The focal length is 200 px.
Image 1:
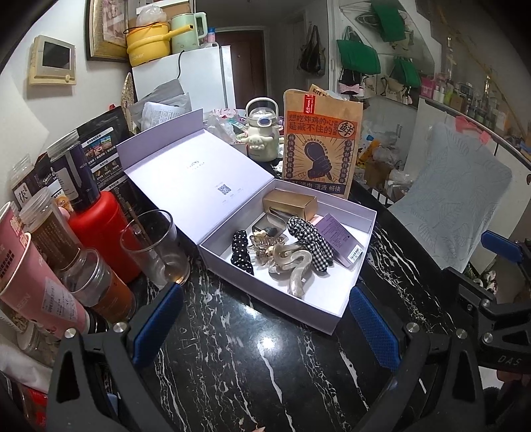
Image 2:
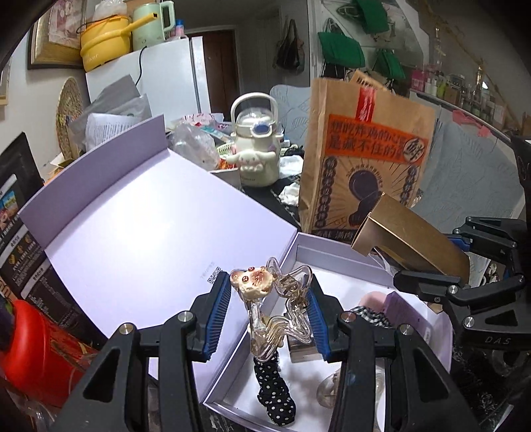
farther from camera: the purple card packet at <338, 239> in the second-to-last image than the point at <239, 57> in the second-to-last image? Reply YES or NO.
NO.
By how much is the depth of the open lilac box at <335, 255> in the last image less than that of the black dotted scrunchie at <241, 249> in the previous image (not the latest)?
0.075 m.
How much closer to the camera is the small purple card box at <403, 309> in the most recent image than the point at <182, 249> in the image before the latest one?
0.113 m.
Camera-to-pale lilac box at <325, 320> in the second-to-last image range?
0.219 m.
